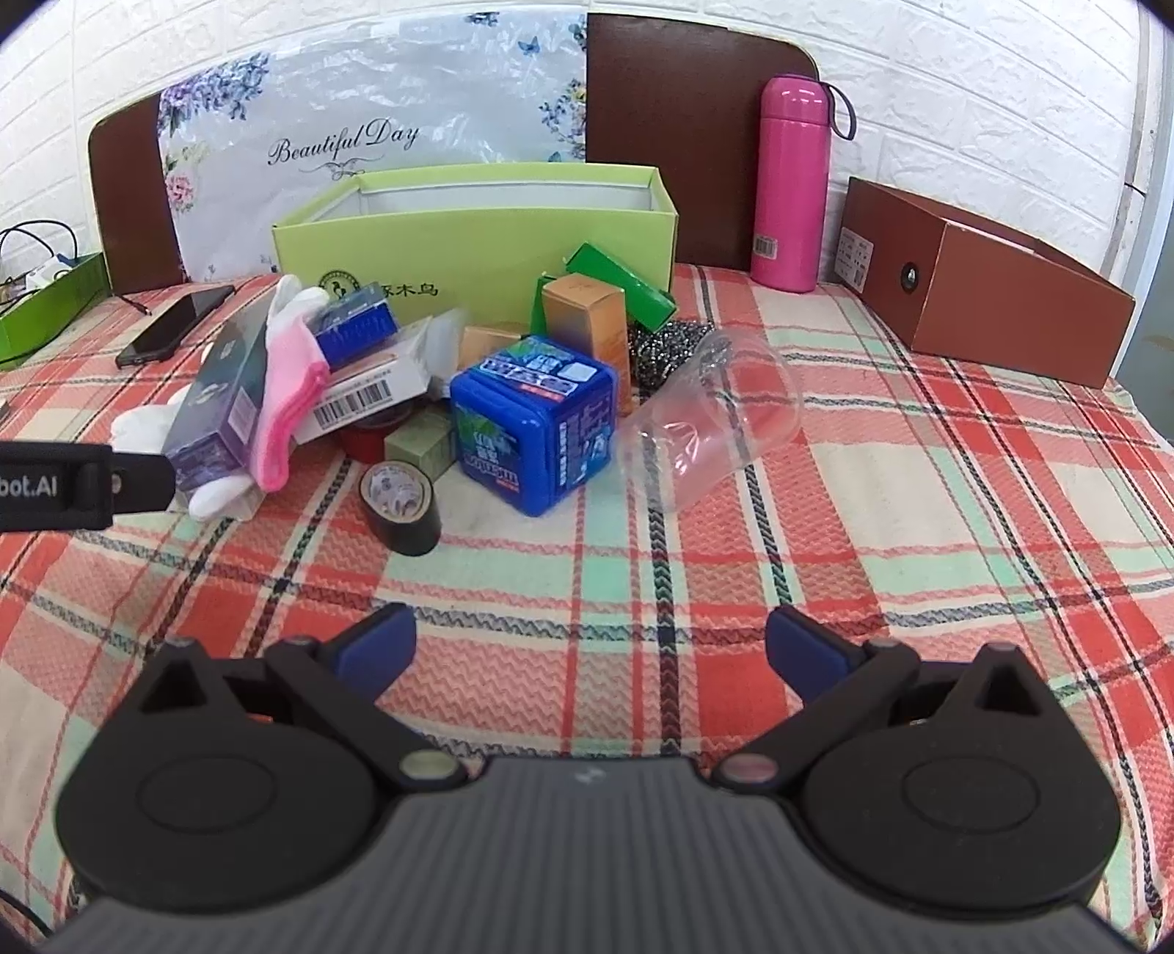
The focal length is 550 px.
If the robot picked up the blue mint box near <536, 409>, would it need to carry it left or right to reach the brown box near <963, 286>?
right
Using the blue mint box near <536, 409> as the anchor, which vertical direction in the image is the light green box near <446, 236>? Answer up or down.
up
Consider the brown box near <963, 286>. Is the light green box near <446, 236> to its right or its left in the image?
left
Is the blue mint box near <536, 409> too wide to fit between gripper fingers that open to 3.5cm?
Yep
